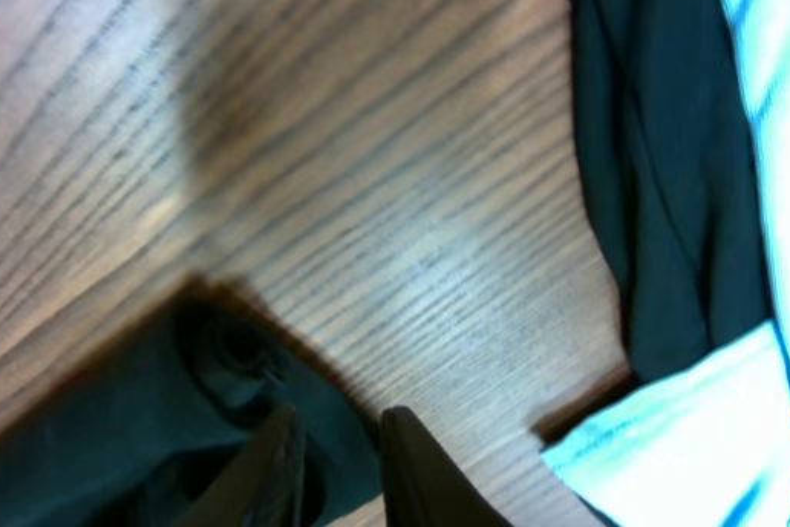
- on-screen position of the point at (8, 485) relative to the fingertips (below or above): Below
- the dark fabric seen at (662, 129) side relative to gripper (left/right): Right
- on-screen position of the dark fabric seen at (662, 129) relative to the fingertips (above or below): Above
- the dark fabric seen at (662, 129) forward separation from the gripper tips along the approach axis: 6 centimeters
